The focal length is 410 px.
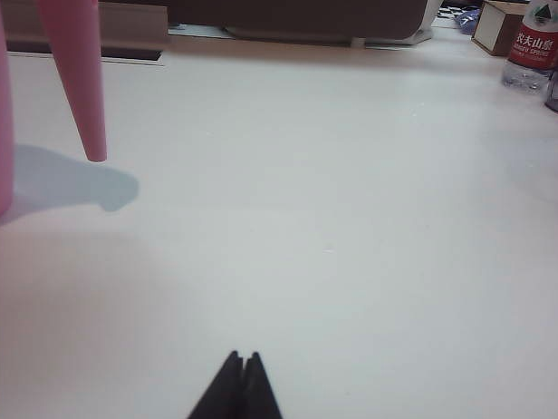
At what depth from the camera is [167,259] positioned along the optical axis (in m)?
0.29

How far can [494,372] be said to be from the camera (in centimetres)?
23.7

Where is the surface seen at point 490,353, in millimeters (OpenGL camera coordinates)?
(127, -86, -248)

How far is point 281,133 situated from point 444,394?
0.31m

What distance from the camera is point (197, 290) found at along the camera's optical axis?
0.886 feet

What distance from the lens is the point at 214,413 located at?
0.255ft

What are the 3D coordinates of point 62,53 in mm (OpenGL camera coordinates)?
(-125, 91, -241)

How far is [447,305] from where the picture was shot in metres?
0.28

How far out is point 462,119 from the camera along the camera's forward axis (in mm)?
526

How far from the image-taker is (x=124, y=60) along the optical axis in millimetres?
600

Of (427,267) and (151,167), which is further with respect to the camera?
(151,167)

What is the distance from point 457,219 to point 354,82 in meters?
0.32

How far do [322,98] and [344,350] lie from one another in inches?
15.03

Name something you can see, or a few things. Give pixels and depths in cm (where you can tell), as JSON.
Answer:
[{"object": "red-labelled water bottle", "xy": [534, 43]}, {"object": "small brown box", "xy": [501, 24], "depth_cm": 74.0}]

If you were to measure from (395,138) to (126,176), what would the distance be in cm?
29.1

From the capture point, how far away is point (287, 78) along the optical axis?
0.59 meters

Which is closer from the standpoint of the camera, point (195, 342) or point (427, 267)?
point (195, 342)

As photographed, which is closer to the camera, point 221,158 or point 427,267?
point 427,267
